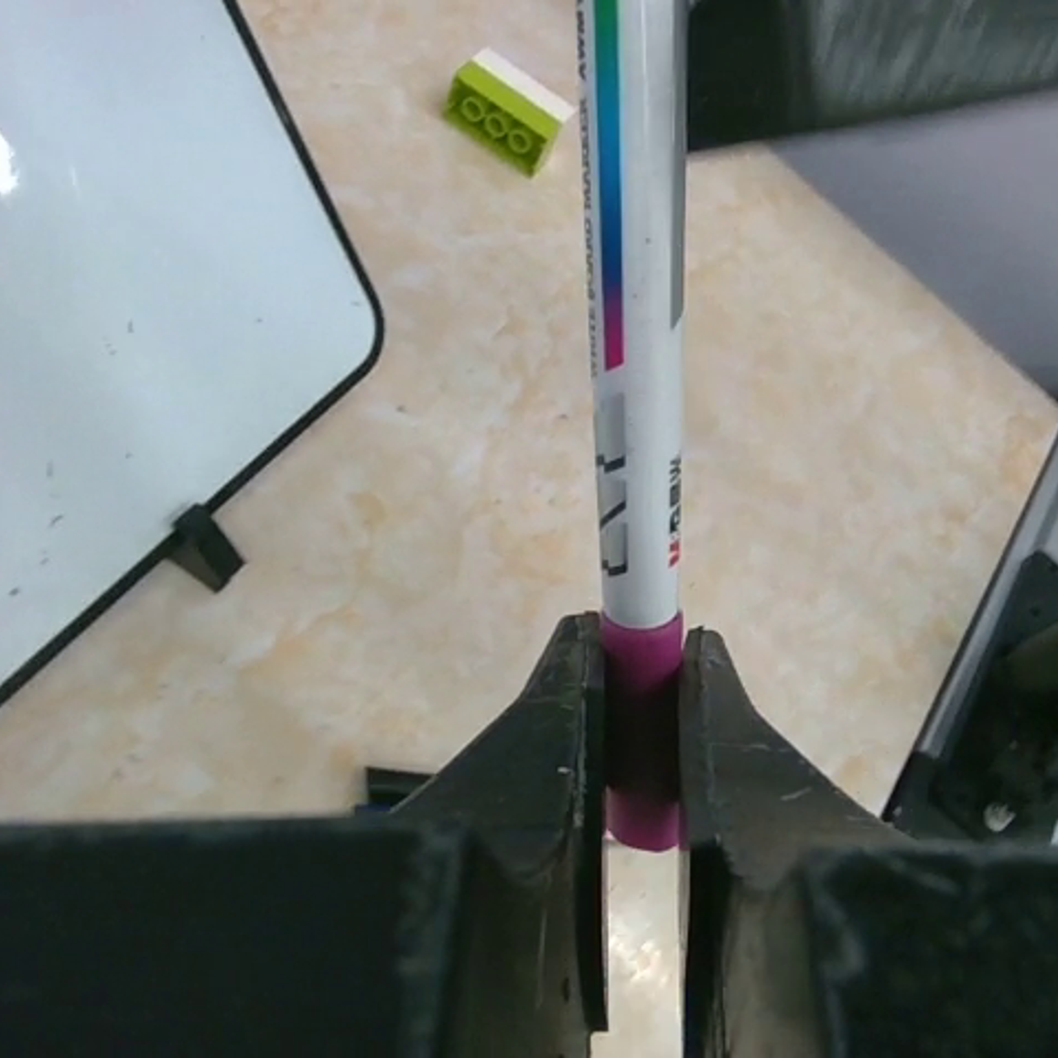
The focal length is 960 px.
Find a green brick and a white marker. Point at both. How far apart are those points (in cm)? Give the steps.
Green brick: at (508, 109), depth ~ 54.0 cm
White marker: at (638, 375), depth ~ 10.1 cm
Offset in the image plane ~ 23.6 cm
Depth offset = 54.0 - 10.1 = 43.9 cm
Distance = sqrt(offset in the image plane**2 + depth offset**2) = sqrt(23.6**2 + 43.9**2) = 49.8 cm
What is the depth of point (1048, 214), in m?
0.679
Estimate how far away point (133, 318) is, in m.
0.333
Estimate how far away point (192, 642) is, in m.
0.367
